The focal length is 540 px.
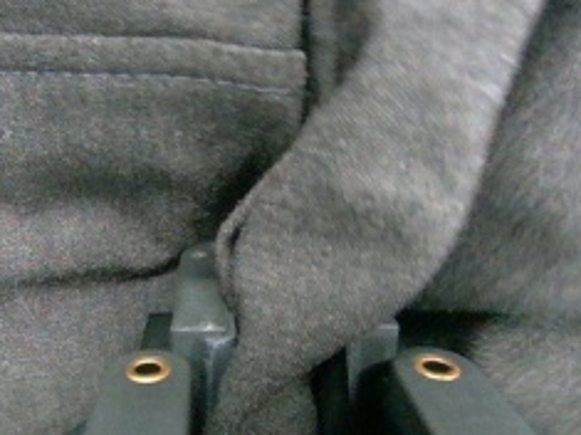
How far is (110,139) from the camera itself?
0.090 metres

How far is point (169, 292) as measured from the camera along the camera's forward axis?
10.7 centimetres

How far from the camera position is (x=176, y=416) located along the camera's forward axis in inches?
2.41

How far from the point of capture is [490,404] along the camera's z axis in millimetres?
68

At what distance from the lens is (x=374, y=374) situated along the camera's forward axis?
0.260 feet

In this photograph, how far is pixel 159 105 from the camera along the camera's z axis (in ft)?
0.295

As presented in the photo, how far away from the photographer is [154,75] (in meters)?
0.088

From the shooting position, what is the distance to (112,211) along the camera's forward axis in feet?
0.331

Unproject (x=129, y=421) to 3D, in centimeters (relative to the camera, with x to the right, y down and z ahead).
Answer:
(-1.9, 2.4, 6.0)

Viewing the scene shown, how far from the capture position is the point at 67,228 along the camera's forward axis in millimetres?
98

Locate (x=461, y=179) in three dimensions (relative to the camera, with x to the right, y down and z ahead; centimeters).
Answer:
(2.2, -0.5, 7.6)

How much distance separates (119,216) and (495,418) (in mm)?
72

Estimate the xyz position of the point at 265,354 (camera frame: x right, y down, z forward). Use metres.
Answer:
(-0.004, 0.020, 0.078)
